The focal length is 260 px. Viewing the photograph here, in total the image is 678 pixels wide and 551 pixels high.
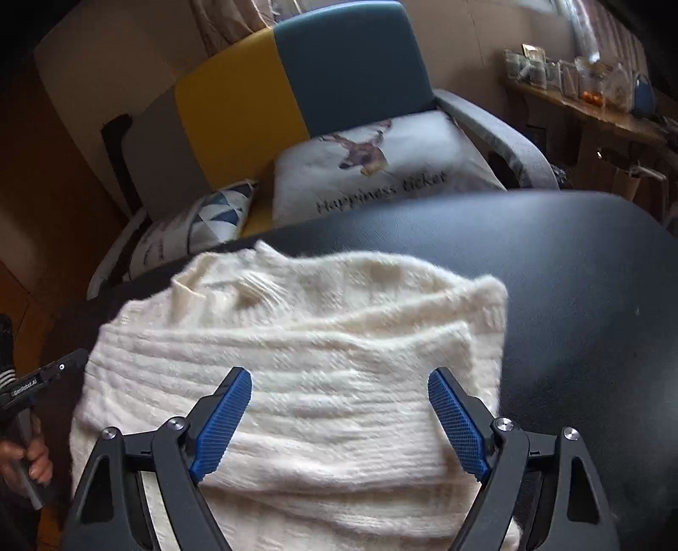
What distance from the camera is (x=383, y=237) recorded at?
0.811 feet

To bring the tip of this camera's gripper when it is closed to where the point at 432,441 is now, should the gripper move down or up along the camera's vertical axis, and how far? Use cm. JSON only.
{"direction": "down", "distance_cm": 3.8}

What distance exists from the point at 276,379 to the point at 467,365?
118 mm

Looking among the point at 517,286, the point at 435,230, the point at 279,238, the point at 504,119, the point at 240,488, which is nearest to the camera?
the point at 240,488

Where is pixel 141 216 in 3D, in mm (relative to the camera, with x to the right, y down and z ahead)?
(-804, -329, 804)

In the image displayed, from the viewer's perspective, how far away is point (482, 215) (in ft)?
0.746

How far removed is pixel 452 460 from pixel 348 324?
0.356 feet

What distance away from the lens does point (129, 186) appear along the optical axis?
77.0cm

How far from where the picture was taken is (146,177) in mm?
725

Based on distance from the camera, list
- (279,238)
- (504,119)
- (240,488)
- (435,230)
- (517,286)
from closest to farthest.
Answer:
(240,488)
(517,286)
(435,230)
(279,238)
(504,119)

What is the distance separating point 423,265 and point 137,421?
28.3 cm

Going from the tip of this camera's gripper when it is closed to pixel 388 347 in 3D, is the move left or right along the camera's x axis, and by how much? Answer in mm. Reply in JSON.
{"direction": "right", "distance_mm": 29}

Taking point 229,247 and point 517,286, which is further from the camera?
point 229,247

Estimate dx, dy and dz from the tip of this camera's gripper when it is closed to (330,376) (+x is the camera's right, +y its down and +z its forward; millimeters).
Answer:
(-5, 11, 22)

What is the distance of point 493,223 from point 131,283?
0.586 m

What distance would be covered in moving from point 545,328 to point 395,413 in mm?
131

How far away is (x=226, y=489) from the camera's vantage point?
12.3 cm

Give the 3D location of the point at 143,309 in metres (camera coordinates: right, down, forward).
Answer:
(-0.253, 0.016, 0.270)

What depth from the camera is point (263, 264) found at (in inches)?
9.62

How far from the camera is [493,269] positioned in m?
0.190

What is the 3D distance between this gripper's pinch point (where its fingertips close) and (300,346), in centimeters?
4.7

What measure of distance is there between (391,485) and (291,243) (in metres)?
0.250

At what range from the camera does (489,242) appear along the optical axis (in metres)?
0.206

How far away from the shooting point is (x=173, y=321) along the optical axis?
242 mm

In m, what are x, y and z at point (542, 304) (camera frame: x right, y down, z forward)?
(0.160, 0.006, 0.158)

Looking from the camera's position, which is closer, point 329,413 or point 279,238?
point 329,413
